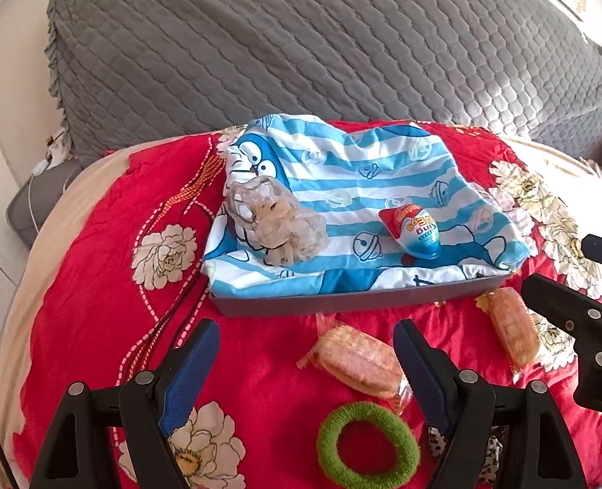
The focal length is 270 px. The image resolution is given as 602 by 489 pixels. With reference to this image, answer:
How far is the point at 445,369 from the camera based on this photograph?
7.2 cm

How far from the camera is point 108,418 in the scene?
0.06 metres

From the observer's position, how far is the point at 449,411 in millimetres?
56

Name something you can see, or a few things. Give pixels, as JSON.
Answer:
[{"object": "blue striped Doraemon cloth", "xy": [357, 180]}, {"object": "bedspread", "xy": [111, 223]}, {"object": "blue chocolate egg", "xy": [417, 232]}, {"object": "green hair ring", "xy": [367, 447]}, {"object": "large grey quilted cushion", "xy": [335, 42]}, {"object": "beige scrunchie", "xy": [277, 225]}]

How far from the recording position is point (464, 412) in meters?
0.05

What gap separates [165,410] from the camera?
0.06 metres

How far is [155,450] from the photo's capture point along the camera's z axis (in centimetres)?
4.3
